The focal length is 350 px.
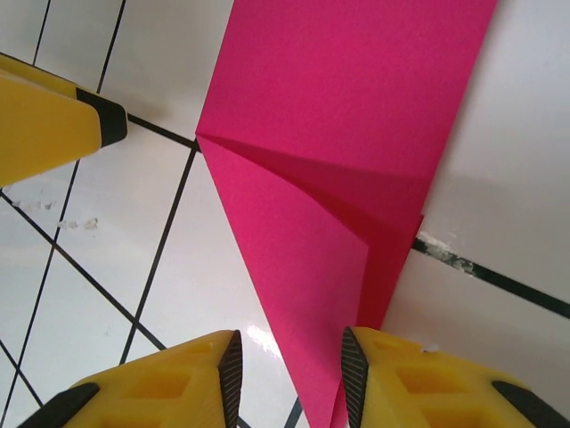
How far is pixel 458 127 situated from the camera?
0.113 meters

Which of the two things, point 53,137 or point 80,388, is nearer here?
point 80,388

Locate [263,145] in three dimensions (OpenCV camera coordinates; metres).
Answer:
(-0.009, -0.031, 0.151)

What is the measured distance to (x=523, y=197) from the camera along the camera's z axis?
0.336ft

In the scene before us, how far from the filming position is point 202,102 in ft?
0.568

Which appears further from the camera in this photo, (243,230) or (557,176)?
(243,230)

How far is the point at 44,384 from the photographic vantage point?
0.765 feet

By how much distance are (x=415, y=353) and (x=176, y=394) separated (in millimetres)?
50

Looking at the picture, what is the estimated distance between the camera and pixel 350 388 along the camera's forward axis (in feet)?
0.296

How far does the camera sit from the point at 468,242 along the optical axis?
10.9 cm

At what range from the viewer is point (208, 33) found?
174mm

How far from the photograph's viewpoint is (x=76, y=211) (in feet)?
0.743

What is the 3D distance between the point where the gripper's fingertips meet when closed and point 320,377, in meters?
0.044

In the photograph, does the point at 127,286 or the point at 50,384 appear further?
the point at 50,384

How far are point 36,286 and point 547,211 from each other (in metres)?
0.295

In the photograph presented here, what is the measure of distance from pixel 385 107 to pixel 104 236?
0.173 m

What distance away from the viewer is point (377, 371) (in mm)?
67

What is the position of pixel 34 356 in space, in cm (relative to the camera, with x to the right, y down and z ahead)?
(-17.5, 9.6, 24.3)

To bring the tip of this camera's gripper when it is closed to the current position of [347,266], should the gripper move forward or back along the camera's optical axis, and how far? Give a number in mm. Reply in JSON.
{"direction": "forward", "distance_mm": 33}

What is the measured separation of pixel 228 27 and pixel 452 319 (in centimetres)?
15.7

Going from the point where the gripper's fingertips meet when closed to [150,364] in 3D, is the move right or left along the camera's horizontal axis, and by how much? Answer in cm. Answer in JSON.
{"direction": "left", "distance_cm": 3.0}

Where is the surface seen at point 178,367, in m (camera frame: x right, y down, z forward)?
(-0.021, 0.030, 0.070)

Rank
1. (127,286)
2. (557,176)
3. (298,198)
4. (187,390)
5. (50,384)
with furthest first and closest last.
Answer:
(50,384) > (127,286) > (298,198) > (557,176) > (187,390)

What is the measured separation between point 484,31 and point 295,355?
5.04 inches

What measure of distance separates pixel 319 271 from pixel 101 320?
0.146 metres

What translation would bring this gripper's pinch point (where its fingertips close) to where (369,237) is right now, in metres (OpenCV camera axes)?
(0.028, -0.027, 0.031)

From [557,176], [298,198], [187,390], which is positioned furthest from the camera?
[298,198]
